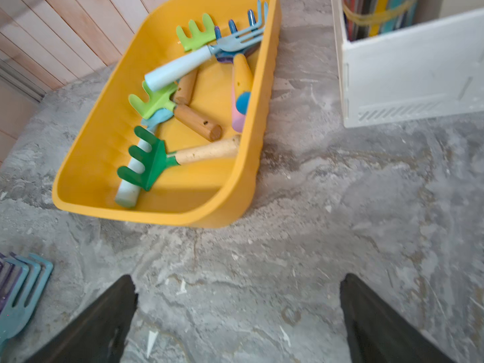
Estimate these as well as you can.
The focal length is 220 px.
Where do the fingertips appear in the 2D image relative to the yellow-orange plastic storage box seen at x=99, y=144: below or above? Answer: Below
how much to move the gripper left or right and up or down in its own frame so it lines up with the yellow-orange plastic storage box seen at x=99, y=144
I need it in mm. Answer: 191 mm to the left / 28 mm down
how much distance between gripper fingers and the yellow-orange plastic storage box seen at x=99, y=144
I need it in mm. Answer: 289 mm
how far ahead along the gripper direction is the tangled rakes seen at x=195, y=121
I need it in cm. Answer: 21.5 cm
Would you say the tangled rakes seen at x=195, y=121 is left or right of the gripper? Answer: Left
